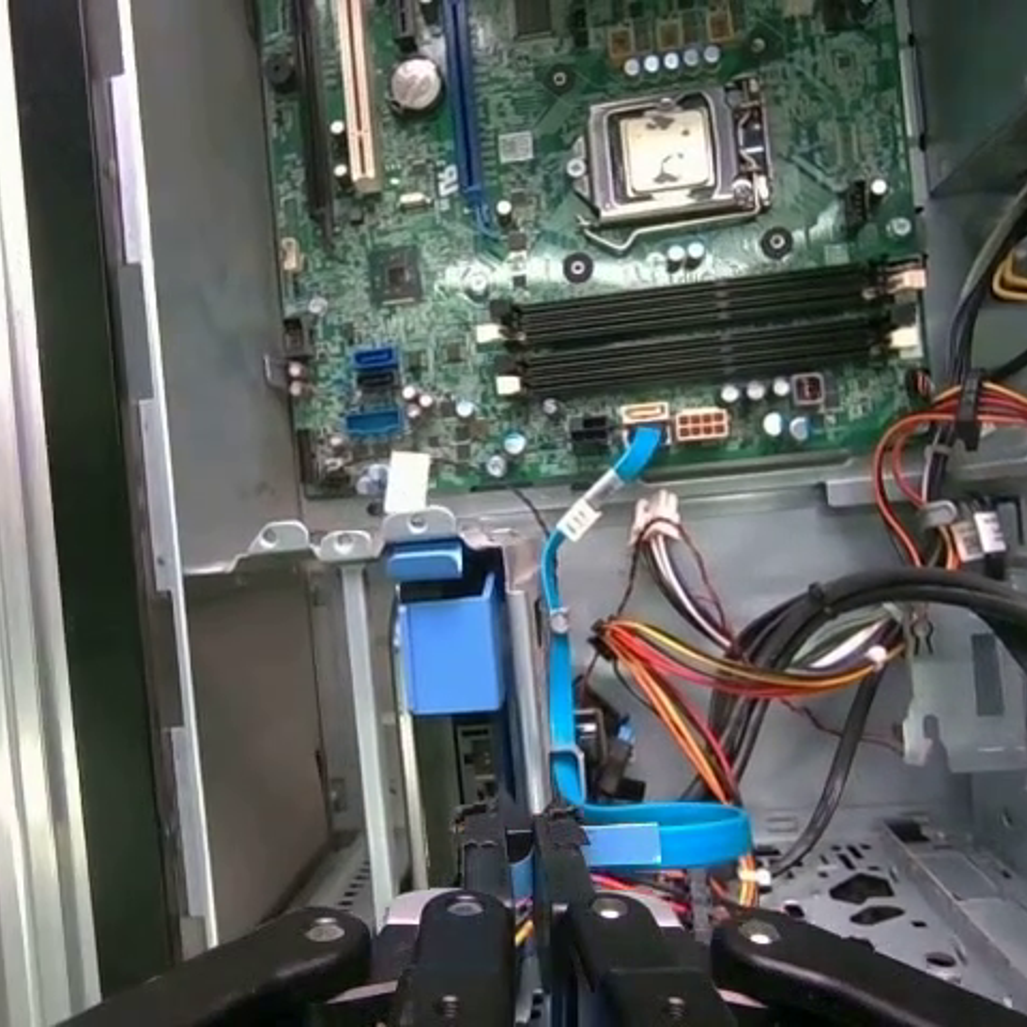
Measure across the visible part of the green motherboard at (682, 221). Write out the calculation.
True size ≈ 24.8 cm
Opposite edges: (278, 251), (914, 205)
Apparent size = √((914 - 278)² + (251 - 205)²) = 638 px
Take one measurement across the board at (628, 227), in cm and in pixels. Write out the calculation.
True size ≈ 24.5 cm
Opposite edges: (281, 251), (911, 209)
Apparent size = √((911 - 281)² + (251 - 209)²) = 631 px
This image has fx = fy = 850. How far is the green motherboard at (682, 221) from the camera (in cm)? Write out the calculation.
Distance from the camera = focal length · true size / apparent size = 850 · 24.8 / 638 = 33.0 cm
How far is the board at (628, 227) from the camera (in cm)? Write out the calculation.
Distance from the camera = focal length · true size / apparent size = 850 · 24.5 / 631 = 33.0 cm
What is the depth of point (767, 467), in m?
0.333
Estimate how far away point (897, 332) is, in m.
0.297
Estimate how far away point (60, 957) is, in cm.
38.8
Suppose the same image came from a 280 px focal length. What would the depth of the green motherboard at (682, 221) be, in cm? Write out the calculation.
Distance from the camera = focal length · true size / apparent size = 280 · 24.8 / 638 = 10.9 cm
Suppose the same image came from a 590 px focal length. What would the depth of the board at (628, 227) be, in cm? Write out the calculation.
Distance from the camera = focal length · true size / apparent size = 590 · 24.5 / 631 = 22.9 cm
